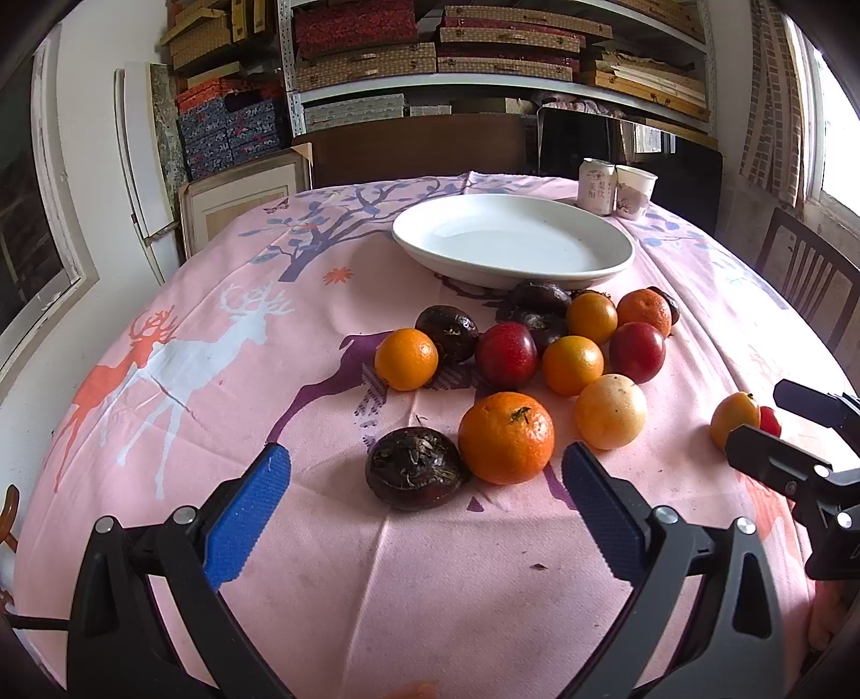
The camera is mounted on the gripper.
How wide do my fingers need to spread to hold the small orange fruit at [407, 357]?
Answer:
My estimate is 3.5 centimeters.
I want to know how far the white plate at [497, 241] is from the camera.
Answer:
Roughly 35.3 centimeters from the viewpoint.
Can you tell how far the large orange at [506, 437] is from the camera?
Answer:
13.6 centimeters from the camera.
